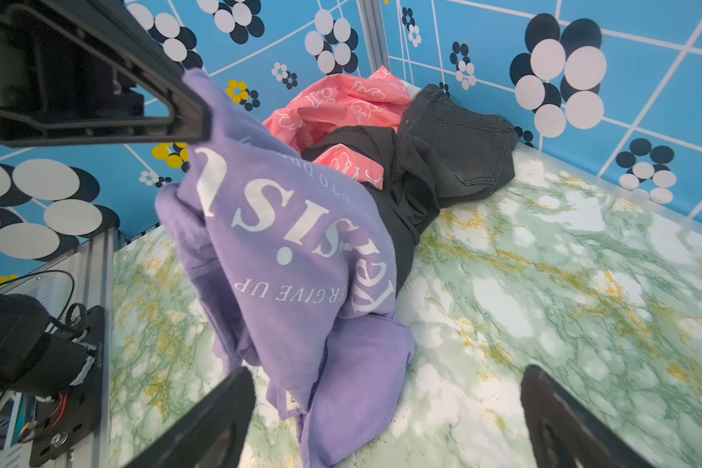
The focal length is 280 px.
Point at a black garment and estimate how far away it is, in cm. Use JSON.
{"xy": [445, 160], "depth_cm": 43.6}
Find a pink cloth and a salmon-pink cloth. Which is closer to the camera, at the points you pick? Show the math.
Pink cloth: at (359, 167), depth ~ 36.9 cm
Salmon-pink cloth: at (345, 99), depth ~ 50.2 cm
Comparison: 36.9 < 50.2
Answer: pink cloth
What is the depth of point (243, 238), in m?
0.14
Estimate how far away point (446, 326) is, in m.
0.34
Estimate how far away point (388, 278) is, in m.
0.25
